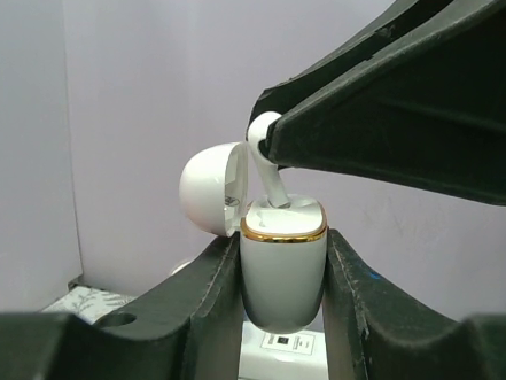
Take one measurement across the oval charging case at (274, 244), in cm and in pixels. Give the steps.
Real size ≈ 5.1 cm
Edges: (214, 146), (316, 312)
Size in the image = √((316 − 214)² + (312 − 146)²) = 195 px
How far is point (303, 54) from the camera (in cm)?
66.9
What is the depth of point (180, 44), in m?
0.713
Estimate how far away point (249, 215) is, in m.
0.119
